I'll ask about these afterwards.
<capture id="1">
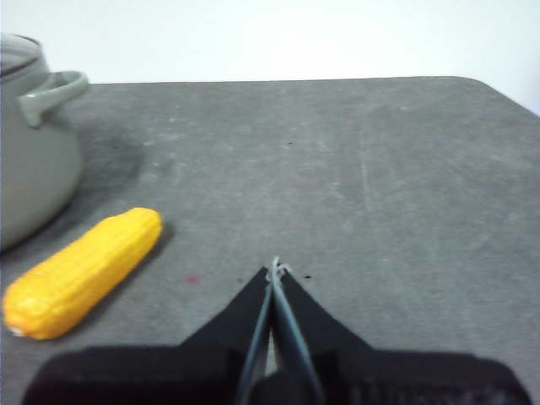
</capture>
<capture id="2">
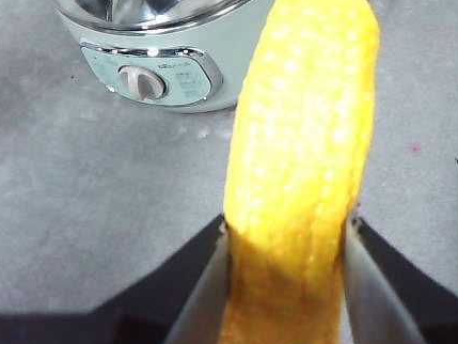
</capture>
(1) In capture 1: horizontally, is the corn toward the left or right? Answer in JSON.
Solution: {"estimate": "left"}
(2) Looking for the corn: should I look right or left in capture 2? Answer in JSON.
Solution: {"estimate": "right"}
